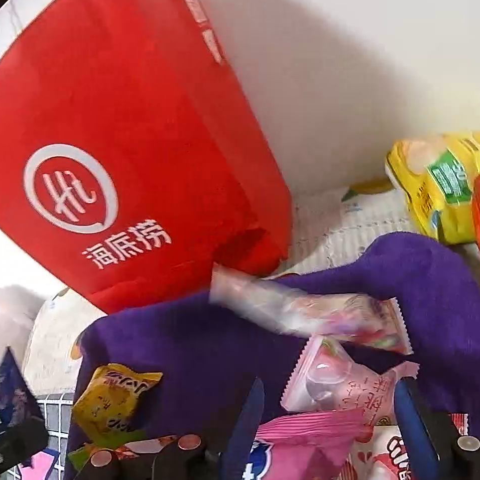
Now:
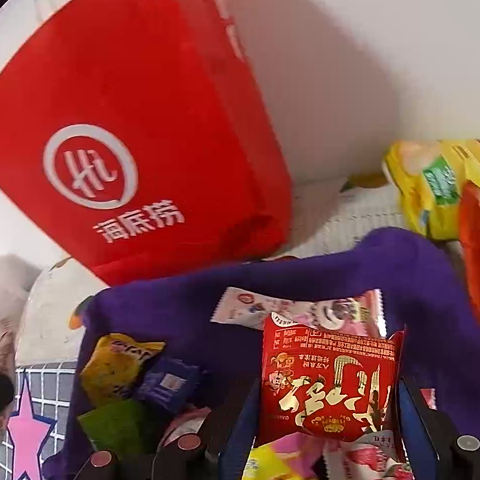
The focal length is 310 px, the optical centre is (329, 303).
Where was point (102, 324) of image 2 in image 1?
[98, 354]
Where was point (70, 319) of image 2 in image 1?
[71, 349]
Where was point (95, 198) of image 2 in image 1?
[79, 222]
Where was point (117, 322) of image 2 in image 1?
[113, 352]
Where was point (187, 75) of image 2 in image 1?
[155, 79]
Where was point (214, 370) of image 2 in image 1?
[213, 401]
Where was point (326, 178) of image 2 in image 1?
[327, 187]
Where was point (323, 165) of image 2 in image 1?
[322, 174]
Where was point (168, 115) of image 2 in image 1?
[141, 125]
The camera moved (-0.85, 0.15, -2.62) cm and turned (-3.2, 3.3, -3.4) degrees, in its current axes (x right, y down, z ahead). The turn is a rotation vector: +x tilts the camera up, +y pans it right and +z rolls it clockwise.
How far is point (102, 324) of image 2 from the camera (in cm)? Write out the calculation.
In image 1: (98, 354)
Lens distortion: too large to triangulate
Depth by eye ≈ 24.8 cm
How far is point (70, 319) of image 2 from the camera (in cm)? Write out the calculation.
In image 1: (71, 349)
Lens distortion: too large to triangulate
Depth by eye ≈ 30.2 cm
